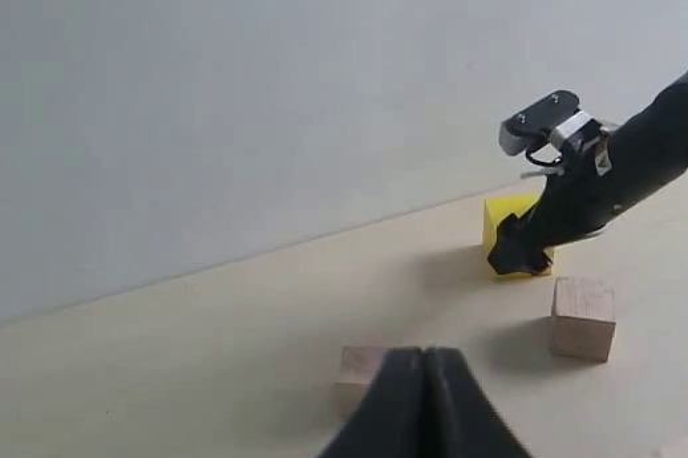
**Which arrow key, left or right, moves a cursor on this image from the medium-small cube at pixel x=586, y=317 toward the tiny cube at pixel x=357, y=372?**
Left.

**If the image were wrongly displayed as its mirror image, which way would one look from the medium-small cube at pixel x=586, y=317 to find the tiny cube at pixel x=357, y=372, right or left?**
Right.

